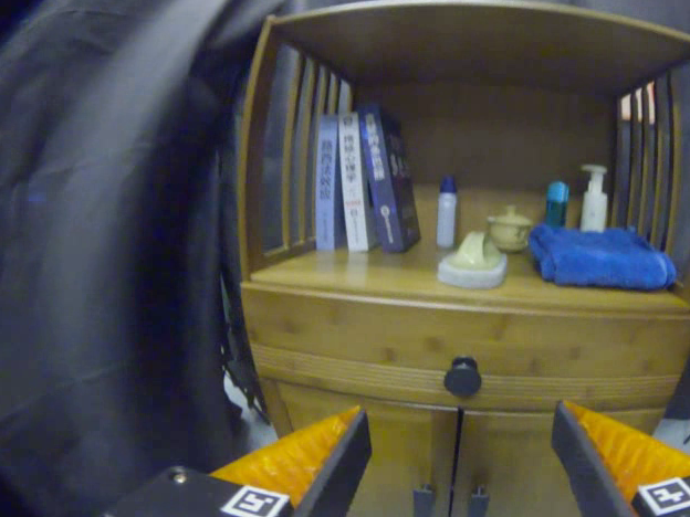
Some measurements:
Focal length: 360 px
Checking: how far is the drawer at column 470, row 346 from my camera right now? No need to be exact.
333 mm.
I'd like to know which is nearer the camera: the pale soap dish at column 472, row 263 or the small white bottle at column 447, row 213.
The pale soap dish.
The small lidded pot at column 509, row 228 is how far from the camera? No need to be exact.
539 mm.
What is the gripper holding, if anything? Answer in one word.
Nothing
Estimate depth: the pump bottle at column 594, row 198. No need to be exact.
499 mm.
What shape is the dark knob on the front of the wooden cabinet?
The knob is round.
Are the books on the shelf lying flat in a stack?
No, they stand upright.
